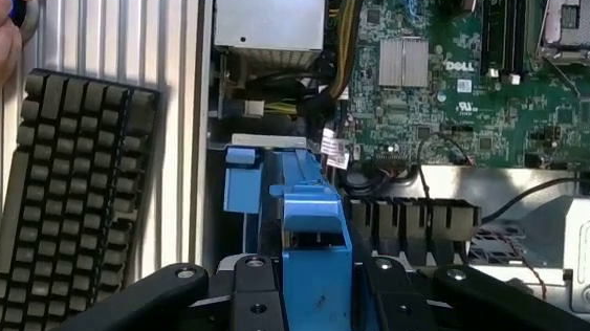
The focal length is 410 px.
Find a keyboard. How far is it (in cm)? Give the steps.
Pixel: (63, 205)
Edge pixels: (4, 209), (132, 232)
Size in the image = √((132 − 4)² + (232 − 209)²) = 130 px
Real size ≈ 12.0 cm
Depth = focal length × real size / size in the image = 410 × 12.0 / 130 = 37.8 cm
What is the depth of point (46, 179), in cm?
37.6
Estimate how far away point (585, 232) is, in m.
0.303
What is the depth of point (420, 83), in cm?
37.5
